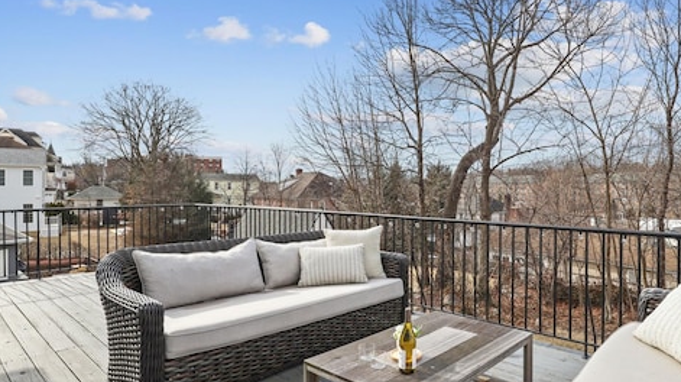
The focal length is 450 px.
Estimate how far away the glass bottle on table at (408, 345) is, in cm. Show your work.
Opposite edges: (406, 309), (406, 373)
Actual size ≈ 28.6 cm
Size in pixels = 373 − 309 = 64 px
Distance = focal length × actual size / size in pixels = 450 × 28.6 / 64 = 201.1 cm
